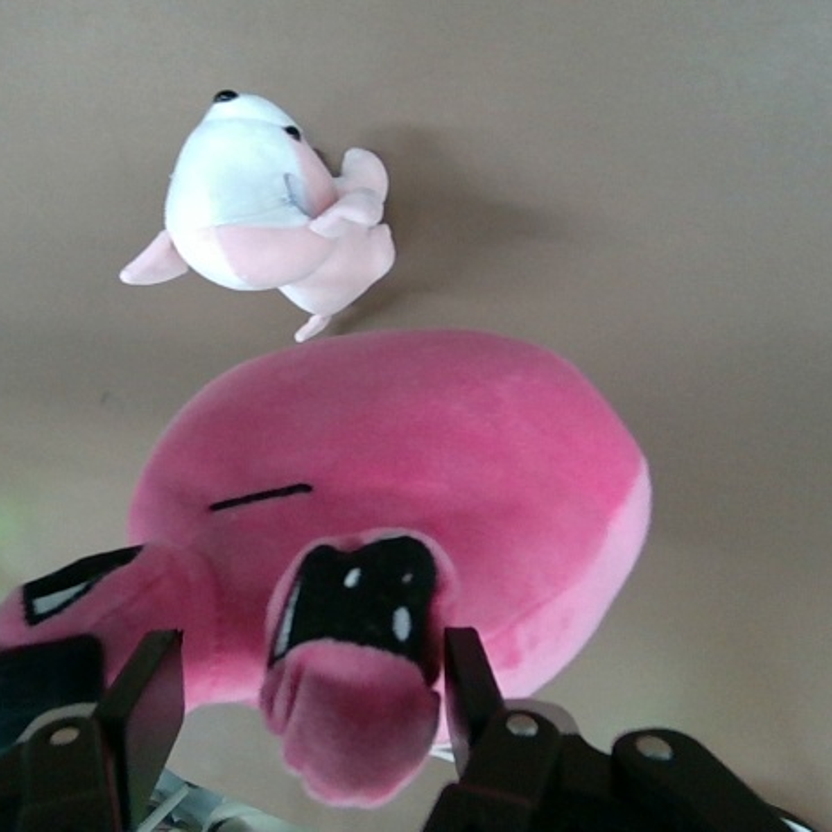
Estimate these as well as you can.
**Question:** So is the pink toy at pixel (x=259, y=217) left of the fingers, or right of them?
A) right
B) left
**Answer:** B

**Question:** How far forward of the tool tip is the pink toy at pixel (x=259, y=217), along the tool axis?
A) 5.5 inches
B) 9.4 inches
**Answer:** B

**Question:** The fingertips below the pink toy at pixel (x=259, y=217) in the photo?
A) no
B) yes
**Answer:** B

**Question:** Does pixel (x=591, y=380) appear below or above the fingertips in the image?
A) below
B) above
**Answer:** B

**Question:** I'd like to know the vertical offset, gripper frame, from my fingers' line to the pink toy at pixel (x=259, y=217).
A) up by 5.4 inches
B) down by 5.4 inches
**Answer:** A

